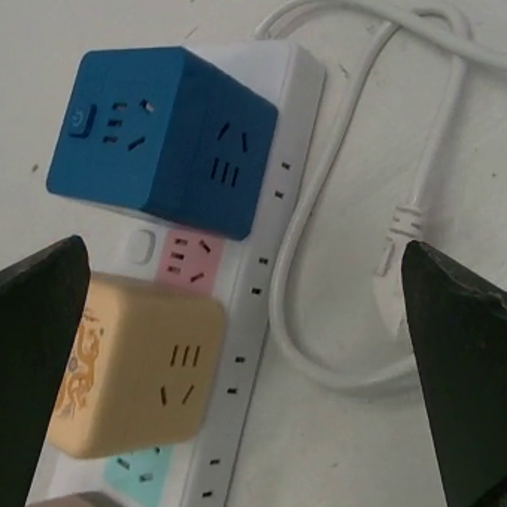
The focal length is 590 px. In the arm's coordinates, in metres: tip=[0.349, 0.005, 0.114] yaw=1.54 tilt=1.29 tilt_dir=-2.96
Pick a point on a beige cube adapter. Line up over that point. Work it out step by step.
Beige cube adapter: at (143, 360)
Going straight down, the gripper lands at: (375, 295)
Error right in the image: about -0.063 m
Error up in the image: about -0.024 m
Image right, in the arm's axes = (cos(yaw), sin(yaw)) = (cos(1.54), sin(1.54)) = (0.031, 1.000)
Image up, in the arm's axes = (-sin(yaw), cos(yaw)) = (-1.000, 0.031)
Move = error right * image right + error up * image up = -0.063 * (0.031, 1.000) + (-0.024) * (-1.000, 0.031) = (0.022, -0.064) m
New position = tip + move = (0.349, 0.005) + (0.022, -0.064) = (0.371, -0.059) m
Distance to move = sqrt(0.022^2 + (-0.064)^2) = 0.068 m
Lined up before the move (within 0.02 m)? 0.068 >= 0.02, so no
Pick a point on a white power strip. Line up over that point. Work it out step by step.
White power strip: at (176, 503)
Going straight down, the gripper lands at: (375, 295)
Error right in the image: about -0.087 m
Error up in the image: about -0.076 m
Image right, in the arm's axes = (cos(yaw), sin(yaw)) = (cos(1.54), sin(1.54)) = (0.031, 1.000)
Image up, in the arm's axes = (-sin(yaw), cos(yaw)) = (-1.000, 0.031)
Move = error right * image right + error up * image up = -0.087 * (0.031, 1.000) + (-0.076) * (-1.000, 0.031) = (0.073, -0.089) m
New position = tip + move = (0.349, 0.005) + (0.073, -0.089) = (0.422, -0.084) m
Distance to move = sqrt(0.073^2 + (-0.089)^2) = 0.115 m
Lined up before the move (within 0.02 m)? 0.115 >= 0.02, so no
